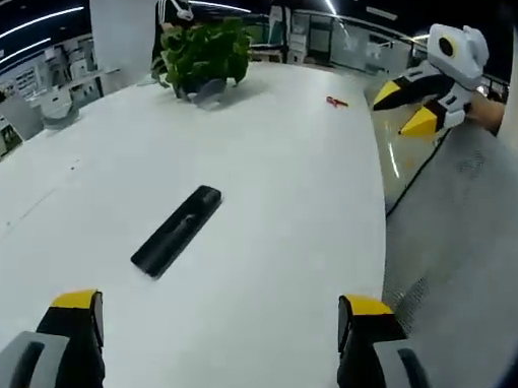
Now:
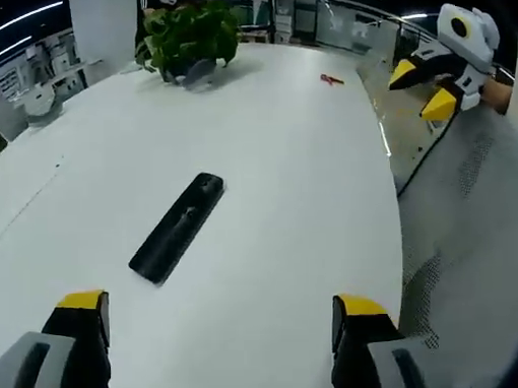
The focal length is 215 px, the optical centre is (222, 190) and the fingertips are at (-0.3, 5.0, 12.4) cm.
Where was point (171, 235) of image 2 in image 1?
[170, 237]
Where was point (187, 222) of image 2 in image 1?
[185, 227]
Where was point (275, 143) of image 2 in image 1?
[274, 161]
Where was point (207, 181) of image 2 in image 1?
[207, 193]
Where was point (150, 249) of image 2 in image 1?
[151, 247]
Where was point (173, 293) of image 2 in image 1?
[171, 287]
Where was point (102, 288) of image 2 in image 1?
[95, 288]
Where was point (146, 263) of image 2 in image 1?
[147, 259]
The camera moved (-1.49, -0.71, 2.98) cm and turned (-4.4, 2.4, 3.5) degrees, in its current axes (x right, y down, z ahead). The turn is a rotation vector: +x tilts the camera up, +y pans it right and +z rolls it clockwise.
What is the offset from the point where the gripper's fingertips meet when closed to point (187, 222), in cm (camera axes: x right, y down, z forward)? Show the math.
In image 1: (185, 227)
Lens distortion: small
Corrected for the turn = (185, 227) rotated by (4.4, -2.4, -3.5) degrees = (178, 213)
Shift in x = 178 - 187 = -9 px, too small to triangulate
Depth by eye ≈ 22.9 cm
Right of the camera = (x - centre x) * depth / focal length = (187 - 222) * 22.9 / 215 = -3.7 cm
Down from the camera = (y - centre y) * depth / focal length = (222 - 190) * 22.9 / 215 = 3.4 cm
From the fingertips = (right, down, depth) - fingertips = (-3.7, 3.4, 22.9) - (-0.3, 5.0, 12.4) = (-3.4, -1.6, 10.5) cm
Between the fingers? no
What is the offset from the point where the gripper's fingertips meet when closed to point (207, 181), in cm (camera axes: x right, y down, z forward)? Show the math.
In image 1: (207, 193)
Lens distortion: small
Corrected for the turn = (207, 193) rotated by (4.4, -2.4, -3.5) degrees = (198, 178)
Shift in x = 198 - 207 = -9 px, too small to triangulate
Depth by eye ≈ 27.0 cm
Right of the camera = (x - centre x) * depth / focal length = (207 - 222) * 27.0 / 215 = -1.9 cm
Down from the camera = (y - centre y) * depth / focal length = (181 - 190) * 27.0 / 215 = -1.1 cm
From the fingertips = (right, down, depth) - fingertips = (-1.9, -1.1, 27.0) - (-0.3, 5.0, 12.4) = (-1.6, -6.1, 14.6) cm
Between the fingers? no
